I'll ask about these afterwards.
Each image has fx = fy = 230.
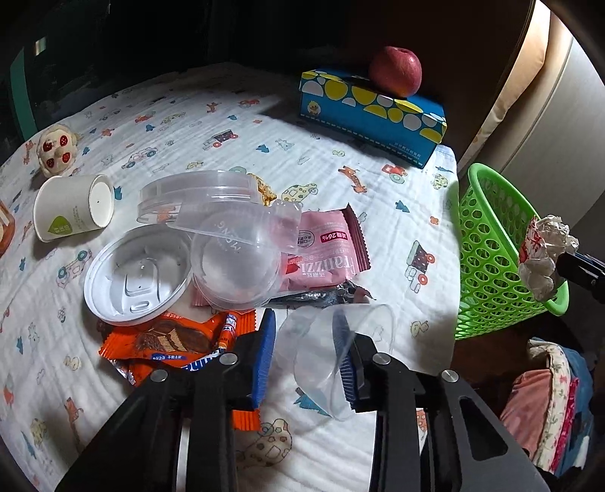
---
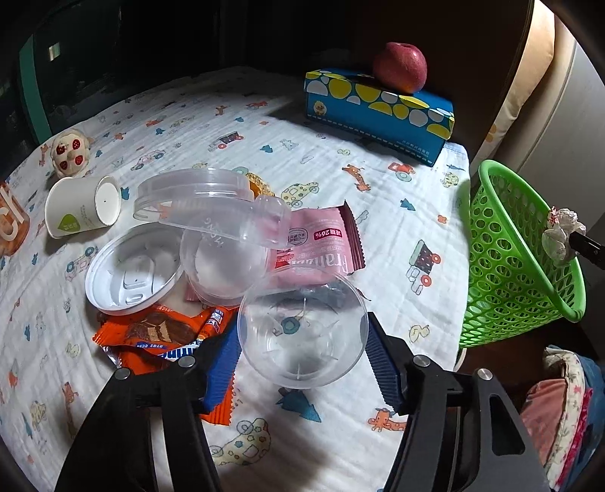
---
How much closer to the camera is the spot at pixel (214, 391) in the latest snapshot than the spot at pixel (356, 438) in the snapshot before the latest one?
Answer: 1.8 inches
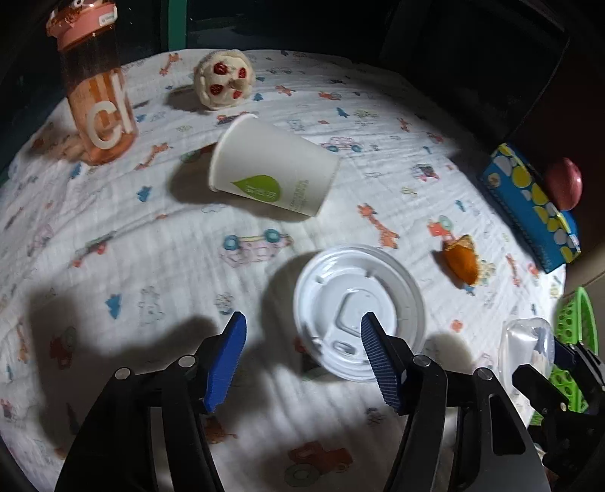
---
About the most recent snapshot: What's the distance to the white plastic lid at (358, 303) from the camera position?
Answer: 6.4 inches
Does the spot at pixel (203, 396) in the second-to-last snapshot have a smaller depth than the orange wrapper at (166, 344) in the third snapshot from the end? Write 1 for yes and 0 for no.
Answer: 1
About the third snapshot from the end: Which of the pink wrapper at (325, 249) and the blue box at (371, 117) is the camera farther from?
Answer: the blue box
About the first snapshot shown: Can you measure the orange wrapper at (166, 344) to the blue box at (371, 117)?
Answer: 13.7 inches
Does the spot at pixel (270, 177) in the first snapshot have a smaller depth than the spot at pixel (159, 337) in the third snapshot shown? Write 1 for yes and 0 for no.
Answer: 0
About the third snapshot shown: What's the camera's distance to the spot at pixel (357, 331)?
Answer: 5.9 inches
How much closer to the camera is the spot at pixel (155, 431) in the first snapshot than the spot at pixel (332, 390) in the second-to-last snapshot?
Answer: 3.5 inches
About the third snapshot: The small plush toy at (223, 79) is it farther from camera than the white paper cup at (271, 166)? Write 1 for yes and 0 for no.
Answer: 1
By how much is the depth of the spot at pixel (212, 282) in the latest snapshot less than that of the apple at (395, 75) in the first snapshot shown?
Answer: 2.8 inches
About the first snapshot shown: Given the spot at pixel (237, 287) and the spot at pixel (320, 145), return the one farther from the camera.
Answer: the spot at pixel (320, 145)
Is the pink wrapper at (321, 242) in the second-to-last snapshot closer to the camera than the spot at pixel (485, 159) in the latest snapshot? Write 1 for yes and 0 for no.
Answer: 1
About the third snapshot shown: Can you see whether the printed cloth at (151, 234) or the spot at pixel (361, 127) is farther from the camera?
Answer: the spot at pixel (361, 127)
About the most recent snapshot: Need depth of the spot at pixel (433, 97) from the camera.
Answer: 19.4 inches
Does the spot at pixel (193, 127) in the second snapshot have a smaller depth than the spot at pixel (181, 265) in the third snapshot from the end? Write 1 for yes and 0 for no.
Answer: 0
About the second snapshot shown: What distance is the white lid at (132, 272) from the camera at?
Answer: 5.8 inches
